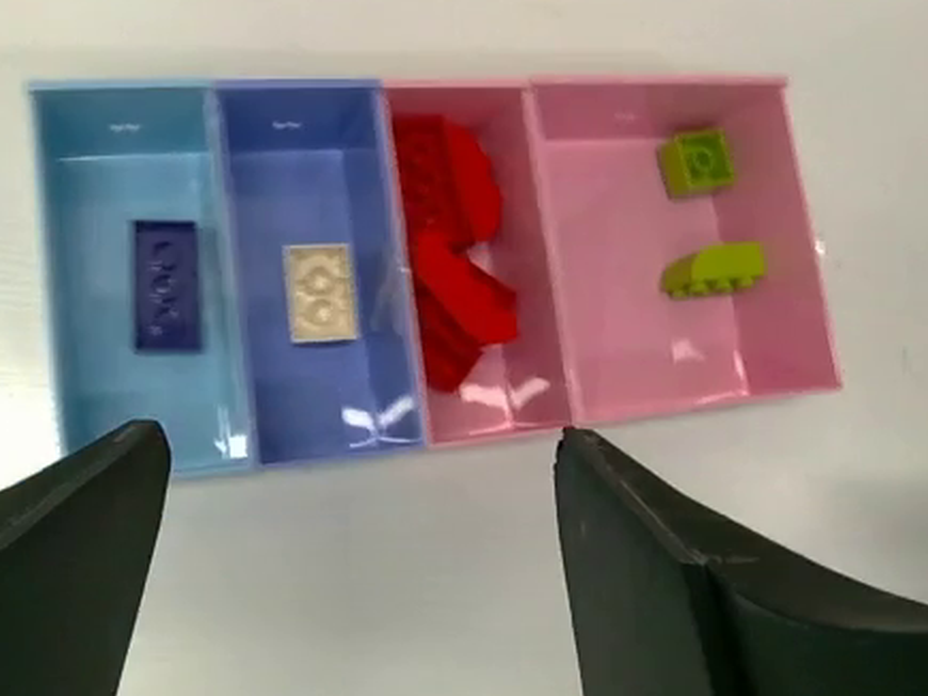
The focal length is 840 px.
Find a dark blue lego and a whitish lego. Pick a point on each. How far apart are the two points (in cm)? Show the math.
Dark blue lego: at (163, 287), depth ~ 39.5 cm
Whitish lego: at (321, 293), depth ~ 41.6 cm
Offset in the image plane ~ 7.3 cm
Depth offset = 41.6 - 39.5 = 2.1 cm
Distance = sqrt(offset in the image plane**2 + depth offset**2) = sqrt(7.3**2 + 2.1**2) = 7.6 cm
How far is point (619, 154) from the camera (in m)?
0.48
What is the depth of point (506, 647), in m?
0.43
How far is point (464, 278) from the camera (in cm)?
36.7
